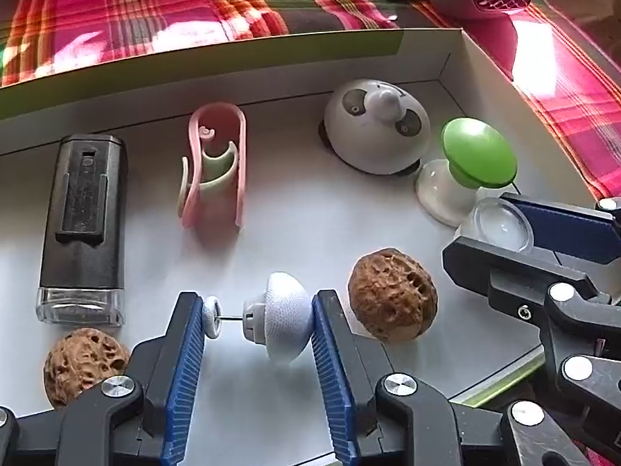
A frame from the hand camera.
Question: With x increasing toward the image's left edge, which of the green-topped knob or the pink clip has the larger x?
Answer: The pink clip

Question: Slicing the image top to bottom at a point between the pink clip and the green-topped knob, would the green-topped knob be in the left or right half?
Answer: Right

